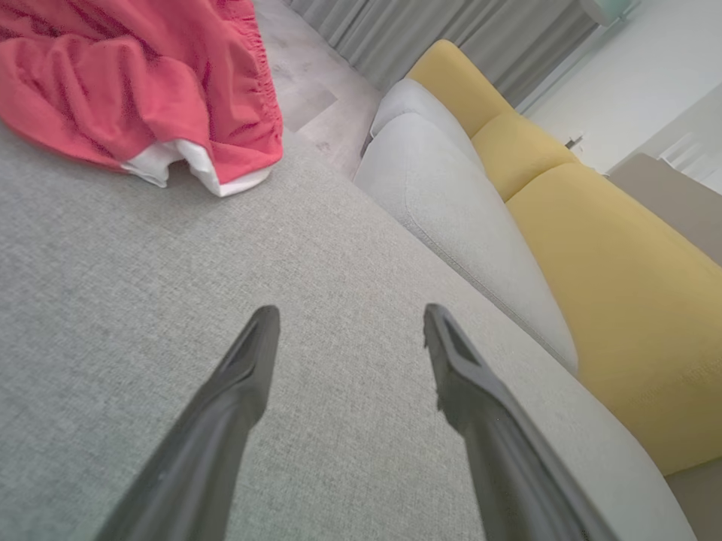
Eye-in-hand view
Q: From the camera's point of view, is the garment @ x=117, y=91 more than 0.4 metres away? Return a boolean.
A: false
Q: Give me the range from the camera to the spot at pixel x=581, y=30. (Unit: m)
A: about 3.102 metres
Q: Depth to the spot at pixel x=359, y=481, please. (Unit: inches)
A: about 6.8 inches
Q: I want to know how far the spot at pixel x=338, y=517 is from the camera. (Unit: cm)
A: about 15.6 centimetres
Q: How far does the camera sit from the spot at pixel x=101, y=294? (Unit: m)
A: about 0.147 metres
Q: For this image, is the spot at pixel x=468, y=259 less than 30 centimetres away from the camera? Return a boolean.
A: false
